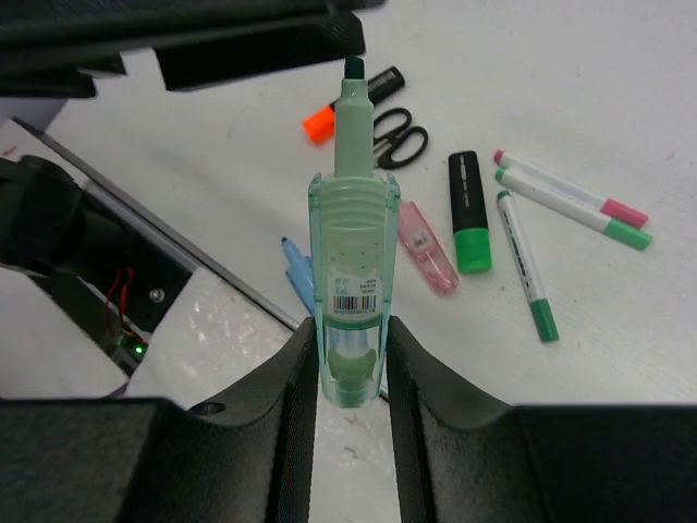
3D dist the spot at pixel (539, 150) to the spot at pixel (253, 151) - 10.7 inches.
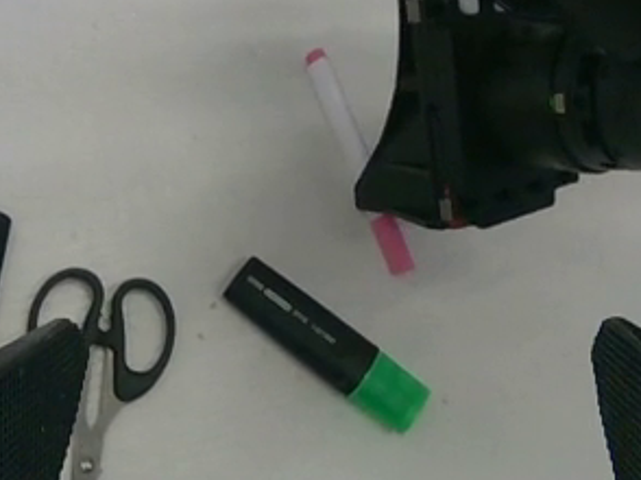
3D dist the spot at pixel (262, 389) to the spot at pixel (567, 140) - 6.7 inches.
